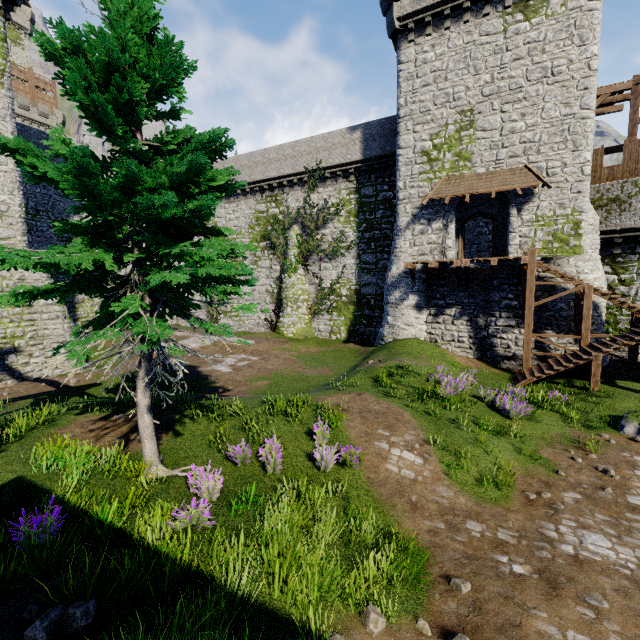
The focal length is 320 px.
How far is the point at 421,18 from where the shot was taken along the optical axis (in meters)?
18.5

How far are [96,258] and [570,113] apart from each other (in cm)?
2185

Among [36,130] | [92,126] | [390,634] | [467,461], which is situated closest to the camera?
[390,634]

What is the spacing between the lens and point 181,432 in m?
9.69

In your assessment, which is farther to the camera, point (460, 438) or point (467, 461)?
point (460, 438)

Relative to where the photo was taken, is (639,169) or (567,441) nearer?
(567,441)

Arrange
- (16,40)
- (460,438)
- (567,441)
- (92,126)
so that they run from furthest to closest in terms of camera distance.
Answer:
(16,40), (567,441), (460,438), (92,126)

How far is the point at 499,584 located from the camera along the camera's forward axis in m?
4.98

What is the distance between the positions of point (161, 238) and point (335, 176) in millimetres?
21771

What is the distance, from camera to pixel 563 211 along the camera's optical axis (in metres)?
16.7

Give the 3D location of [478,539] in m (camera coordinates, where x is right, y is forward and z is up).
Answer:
(3.00, 6.05, -4.15)

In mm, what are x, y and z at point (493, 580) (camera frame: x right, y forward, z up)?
(2743, 5059, -4118)

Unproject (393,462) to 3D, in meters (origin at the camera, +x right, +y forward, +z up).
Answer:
(1.87, 8.16, -3.63)

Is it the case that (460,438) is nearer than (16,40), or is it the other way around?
(460,438)

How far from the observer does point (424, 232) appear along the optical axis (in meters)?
19.9

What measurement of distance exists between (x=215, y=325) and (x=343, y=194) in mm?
21223

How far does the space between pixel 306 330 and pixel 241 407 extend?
16.8 m

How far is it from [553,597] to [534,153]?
19589 mm

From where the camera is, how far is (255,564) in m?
4.54

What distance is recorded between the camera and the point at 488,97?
1773 centimetres

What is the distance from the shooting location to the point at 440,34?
18.5 meters

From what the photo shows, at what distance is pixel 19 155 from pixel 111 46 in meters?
2.57

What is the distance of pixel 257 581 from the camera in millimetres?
4230
